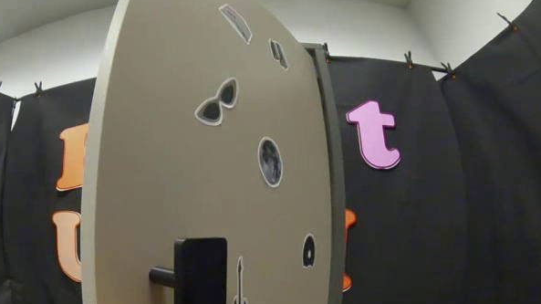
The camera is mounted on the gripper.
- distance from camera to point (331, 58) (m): 1.10
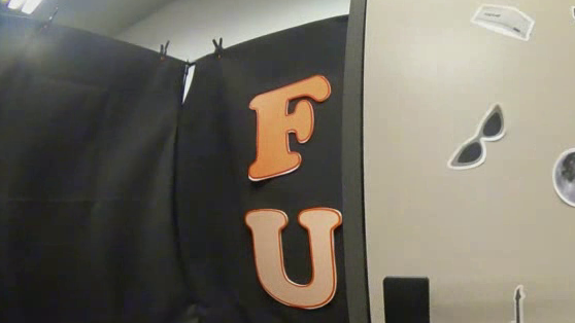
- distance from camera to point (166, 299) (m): 0.93
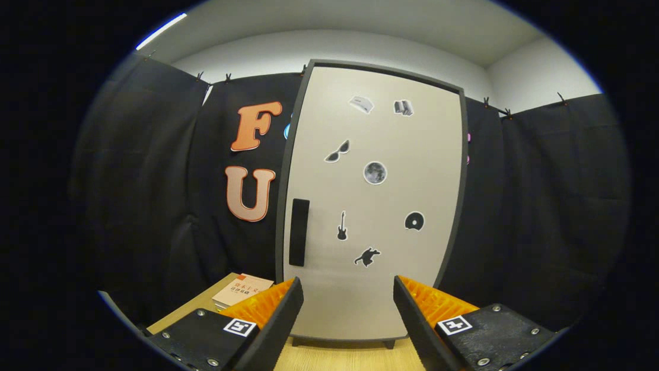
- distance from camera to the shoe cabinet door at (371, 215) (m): 0.32
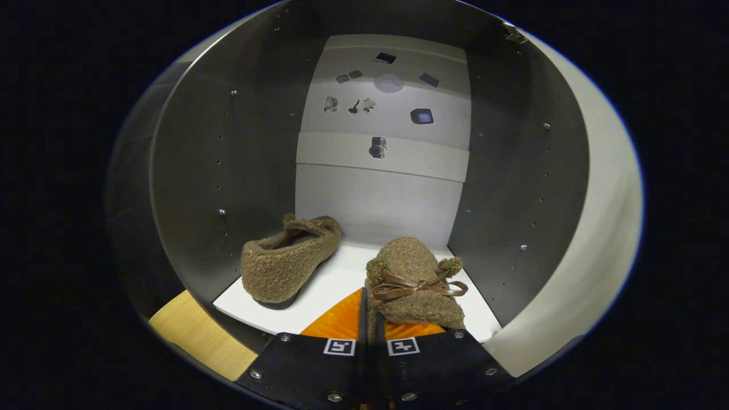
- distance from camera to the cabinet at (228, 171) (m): 0.16
